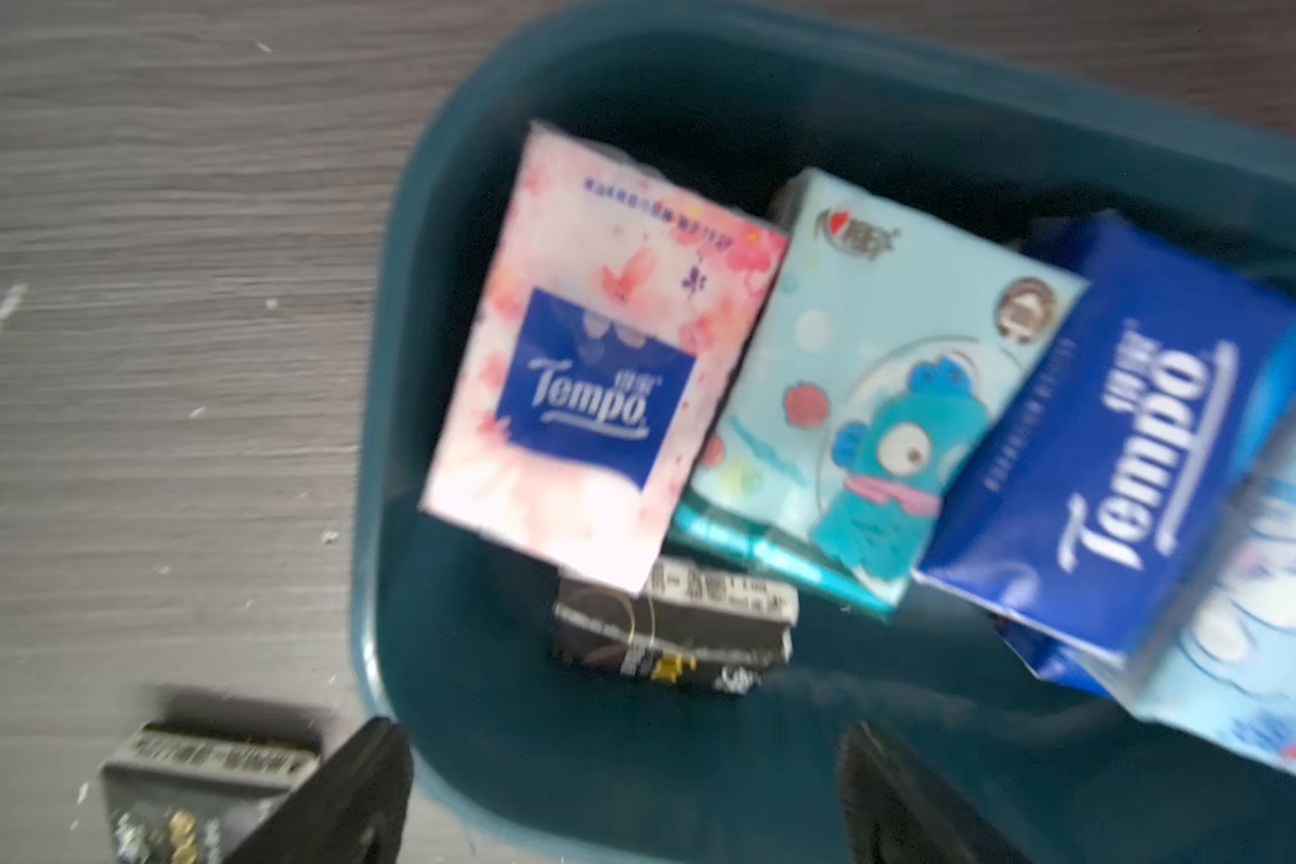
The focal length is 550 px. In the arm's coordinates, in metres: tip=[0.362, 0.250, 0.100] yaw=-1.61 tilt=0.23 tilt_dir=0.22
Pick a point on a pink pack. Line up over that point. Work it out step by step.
Pink pack: pixel (600, 359)
Where the gripper would land: (657, 598)
Offset right in the picture: about -0.010 m
Offset up in the picture: about 0.059 m
Picture right, in the arm's axes = (cos(yaw), sin(yaw)) = (cos(-1.61), sin(-1.61)) = (-0.039, -0.999)
Picture up, in the arm's axes = (-sin(yaw), cos(yaw)) = (0.999, -0.039)
Move = offset right * picture right + offset up * picture up = -0.010 * (-0.039, -0.999) + 0.059 * (0.999, -0.039) = (0.059, 0.008) m
New position = tip + move = (0.362, 0.250) + (0.059, 0.008) = (0.421, 0.258) m
Distance to move = sqrt(0.059^2 + 0.008^2) = 0.060 m
Lined up already (within 0.02 m)? 0.060 >= 0.02, so no
